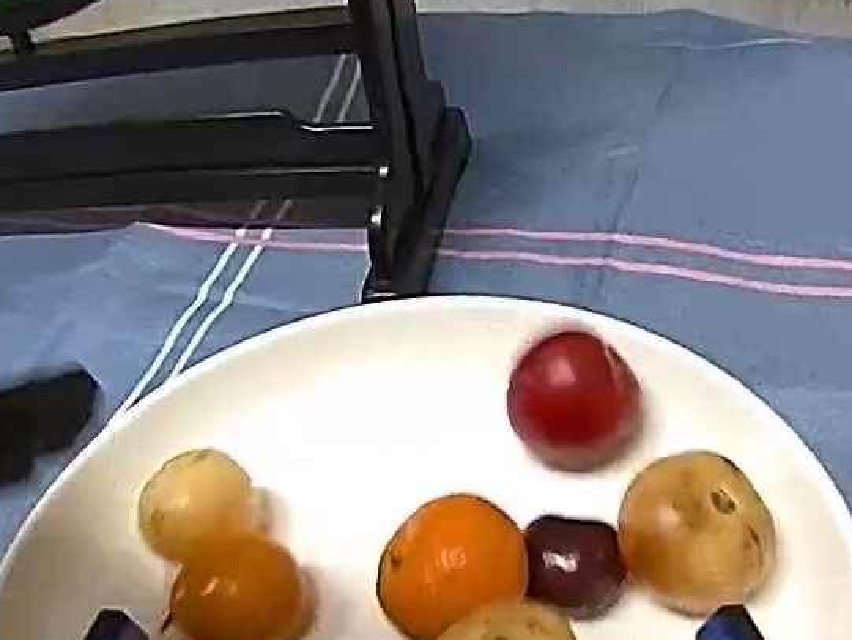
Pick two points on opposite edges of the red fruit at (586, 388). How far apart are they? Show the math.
Physical size ≈ 4.0 cm
Endpoints: (526, 449), (619, 356)
Apparent size = √((619 - 526)² + (449 - 356)²) = 132 px
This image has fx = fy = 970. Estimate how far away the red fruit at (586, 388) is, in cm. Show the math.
Depth = focal length × physical size / apparent size = 970 × 4.0 / 132 = 29.4 cm
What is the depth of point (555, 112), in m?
0.458
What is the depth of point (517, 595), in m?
0.247
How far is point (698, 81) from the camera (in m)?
0.453
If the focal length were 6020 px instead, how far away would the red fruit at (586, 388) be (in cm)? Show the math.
Depth = focal length × physical size / apparent size = 6020 × 4.0 / 132 = 182.4 cm
